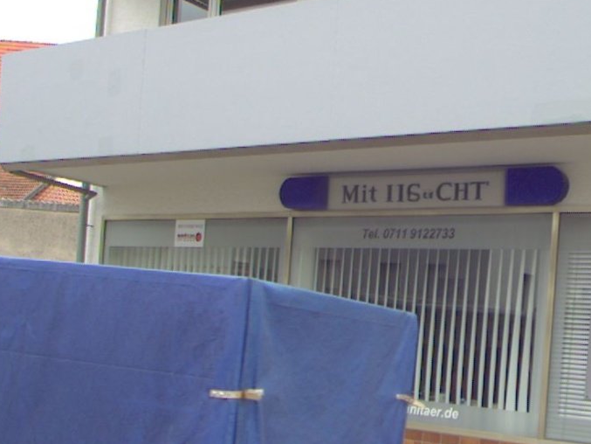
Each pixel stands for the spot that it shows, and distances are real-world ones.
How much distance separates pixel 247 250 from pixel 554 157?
3.99 meters

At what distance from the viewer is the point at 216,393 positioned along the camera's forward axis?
8.49ft

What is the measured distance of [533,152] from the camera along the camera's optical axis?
691 cm

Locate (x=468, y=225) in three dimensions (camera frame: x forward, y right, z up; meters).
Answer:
(7.82, 1.58, -0.02)

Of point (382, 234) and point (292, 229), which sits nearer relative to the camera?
point (382, 234)

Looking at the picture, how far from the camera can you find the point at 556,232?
23.6 ft

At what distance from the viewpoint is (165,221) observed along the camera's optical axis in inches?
412

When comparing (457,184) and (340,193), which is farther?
(340,193)

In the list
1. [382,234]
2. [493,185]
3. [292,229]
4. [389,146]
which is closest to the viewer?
[389,146]

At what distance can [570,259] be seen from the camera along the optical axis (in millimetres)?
7174

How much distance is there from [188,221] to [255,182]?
3.47 feet

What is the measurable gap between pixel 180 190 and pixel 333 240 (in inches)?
89.7

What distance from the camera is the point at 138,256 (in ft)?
36.0

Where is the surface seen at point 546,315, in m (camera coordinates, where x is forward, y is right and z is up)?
(7.14, 2.15, -0.75)

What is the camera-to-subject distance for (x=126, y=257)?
36.6ft

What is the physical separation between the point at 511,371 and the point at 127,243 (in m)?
5.02

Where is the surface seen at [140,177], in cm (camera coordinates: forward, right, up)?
(1021, -169, 45)

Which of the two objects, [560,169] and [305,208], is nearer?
[560,169]

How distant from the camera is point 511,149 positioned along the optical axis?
22.6ft

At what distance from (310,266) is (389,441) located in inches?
231

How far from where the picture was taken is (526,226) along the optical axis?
744cm

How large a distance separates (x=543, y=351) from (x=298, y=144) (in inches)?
105

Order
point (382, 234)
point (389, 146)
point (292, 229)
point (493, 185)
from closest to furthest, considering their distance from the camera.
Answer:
point (389, 146) → point (493, 185) → point (382, 234) → point (292, 229)
